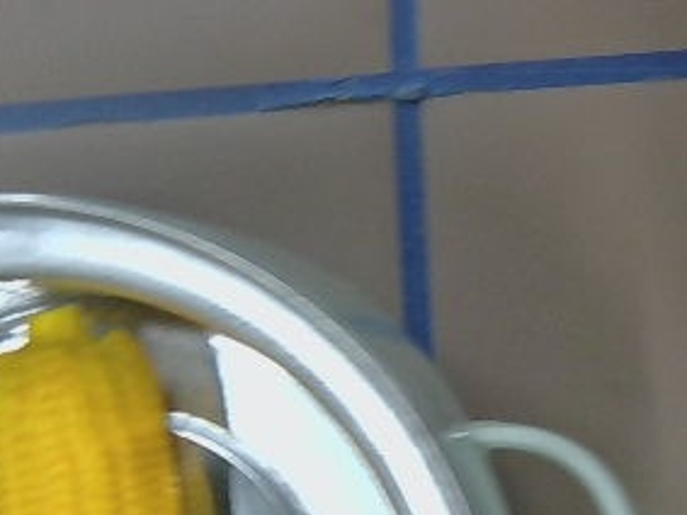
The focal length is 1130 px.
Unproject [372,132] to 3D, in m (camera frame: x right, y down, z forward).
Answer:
(0.011, -0.046, 0.427)

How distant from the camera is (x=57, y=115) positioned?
0.438 metres

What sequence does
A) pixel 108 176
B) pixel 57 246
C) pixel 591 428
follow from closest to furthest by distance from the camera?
pixel 57 246 < pixel 591 428 < pixel 108 176

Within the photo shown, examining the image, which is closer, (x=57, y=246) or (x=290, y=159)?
(x=57, y=246)

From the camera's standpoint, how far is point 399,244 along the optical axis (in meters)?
0.422

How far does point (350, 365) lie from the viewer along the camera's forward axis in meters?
0.303

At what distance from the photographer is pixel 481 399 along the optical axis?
0.414 metres

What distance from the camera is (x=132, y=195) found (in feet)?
1.427

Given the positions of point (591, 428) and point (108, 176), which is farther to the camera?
point (108, 176)

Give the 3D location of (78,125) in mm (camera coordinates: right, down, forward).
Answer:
(-97, -48, 438)

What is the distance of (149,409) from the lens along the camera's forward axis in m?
0.362

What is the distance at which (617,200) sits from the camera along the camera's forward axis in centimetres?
41.4

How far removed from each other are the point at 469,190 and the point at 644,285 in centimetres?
7.4

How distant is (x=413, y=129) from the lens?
0.424 m

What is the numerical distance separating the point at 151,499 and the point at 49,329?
2.44 inches

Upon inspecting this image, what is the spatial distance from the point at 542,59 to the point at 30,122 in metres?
0.190

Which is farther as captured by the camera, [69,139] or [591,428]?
[69,139]

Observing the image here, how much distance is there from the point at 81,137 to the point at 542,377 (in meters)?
0.193

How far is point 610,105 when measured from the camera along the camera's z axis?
41.7 centimetres

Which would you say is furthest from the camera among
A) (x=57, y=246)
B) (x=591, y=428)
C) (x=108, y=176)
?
(x=108, y=176)

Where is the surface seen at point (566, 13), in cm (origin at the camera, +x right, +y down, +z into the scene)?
(8.3, -9.1, 42.4)

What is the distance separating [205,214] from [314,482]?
11.7 cm

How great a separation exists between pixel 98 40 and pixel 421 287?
151 millimetres
